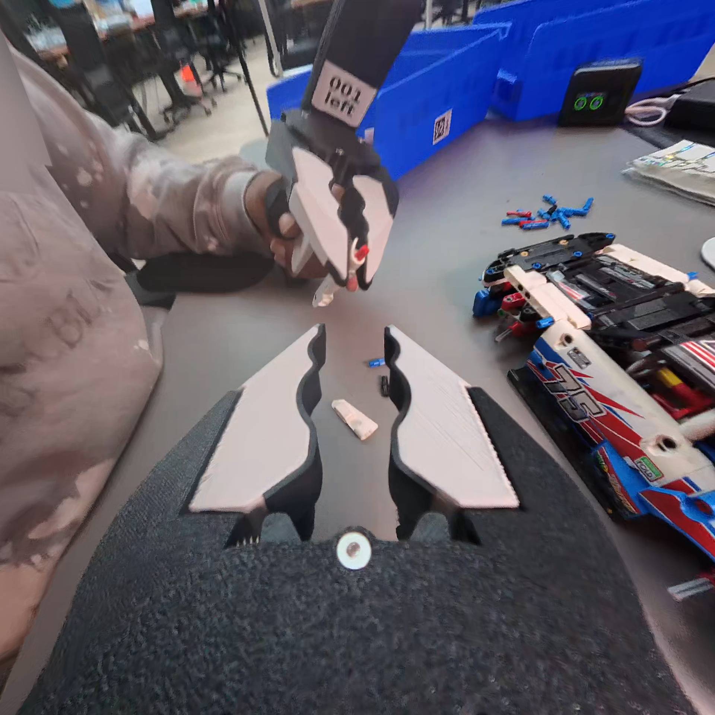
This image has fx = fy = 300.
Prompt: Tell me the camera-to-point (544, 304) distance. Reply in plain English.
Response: 0.184m or so.

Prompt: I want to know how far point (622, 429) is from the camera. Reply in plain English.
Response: 0.145m.

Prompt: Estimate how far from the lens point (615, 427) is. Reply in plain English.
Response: Point (615, 427) sits about 0.148m away.

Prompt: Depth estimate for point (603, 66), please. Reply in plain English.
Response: It's 0.373m away.

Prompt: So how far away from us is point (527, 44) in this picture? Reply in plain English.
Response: The camera is 0.533m from point (527, 44).

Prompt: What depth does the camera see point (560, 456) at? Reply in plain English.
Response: Its depth is about 0.176m.

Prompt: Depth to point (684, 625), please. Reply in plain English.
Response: Close to 0.128m.

